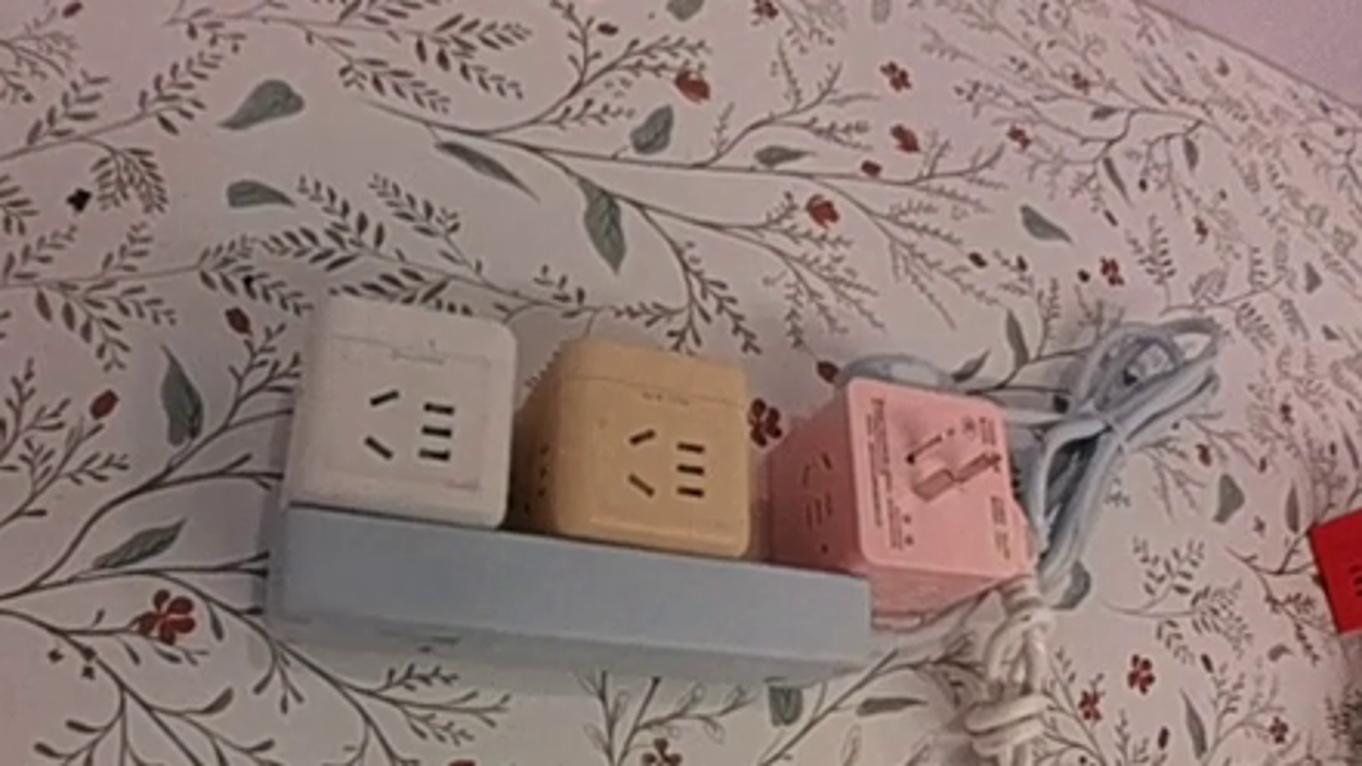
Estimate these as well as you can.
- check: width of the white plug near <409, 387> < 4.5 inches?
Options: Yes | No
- Yes
